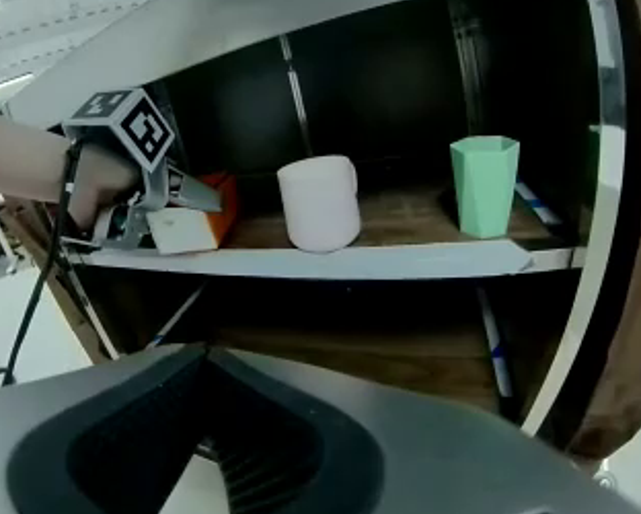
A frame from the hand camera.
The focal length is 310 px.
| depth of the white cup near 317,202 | 33.1 cm. |
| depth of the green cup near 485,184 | 30.5 cm. |
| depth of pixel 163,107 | 67.7 cm. |
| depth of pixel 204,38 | 21.3 cm. |
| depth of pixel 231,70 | 62.6 cm. |
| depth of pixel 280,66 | 60.8 cm. |
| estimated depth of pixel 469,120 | 60.7 cm. |
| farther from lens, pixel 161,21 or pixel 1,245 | Pixel 1,245. |
